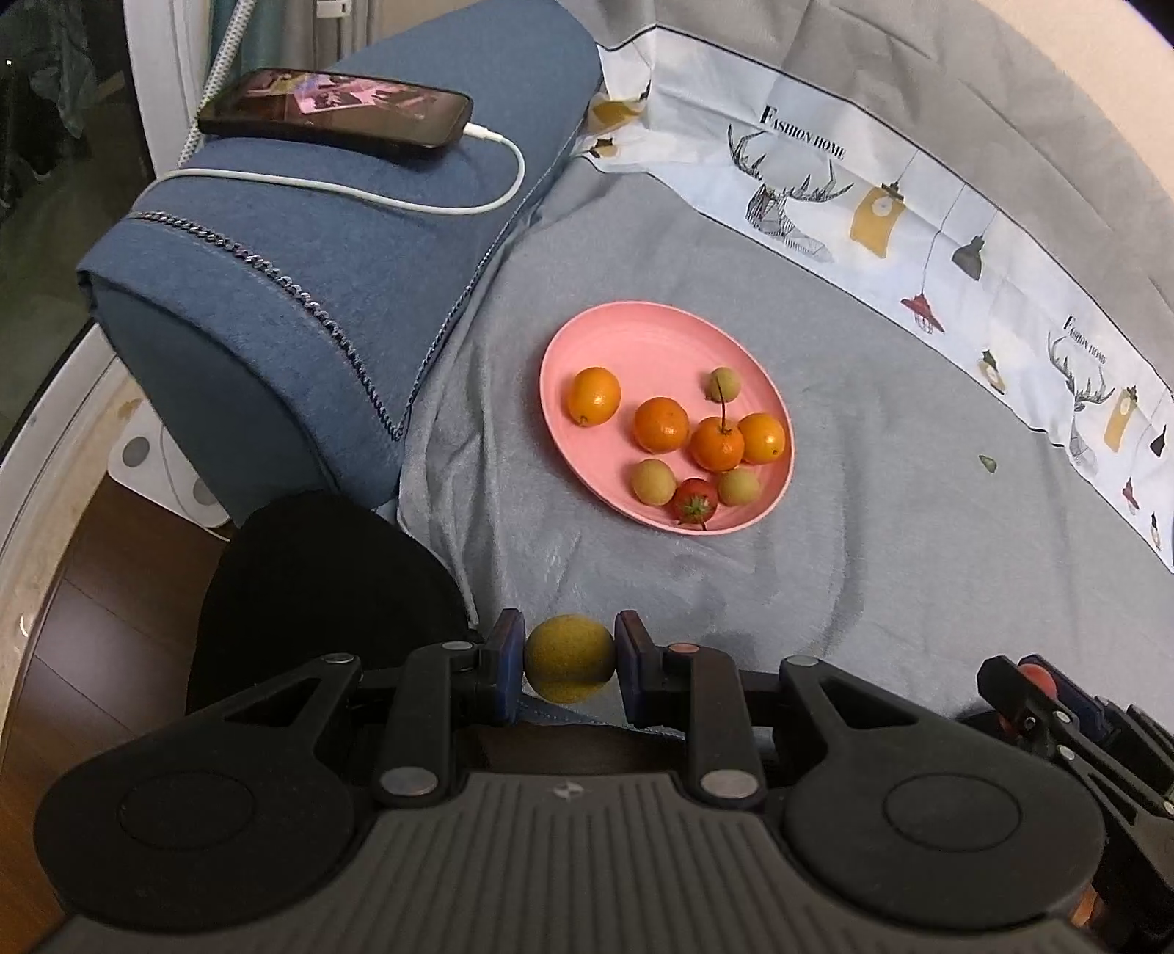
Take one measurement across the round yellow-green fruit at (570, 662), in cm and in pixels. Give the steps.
Real span ≈ 2.3 cm
Edges: (570, 614), (570, 704)
Apparent span = 704 − 614 = 90 px
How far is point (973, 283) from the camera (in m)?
0.612
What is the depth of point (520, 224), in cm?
43.6
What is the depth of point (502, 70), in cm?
34.8
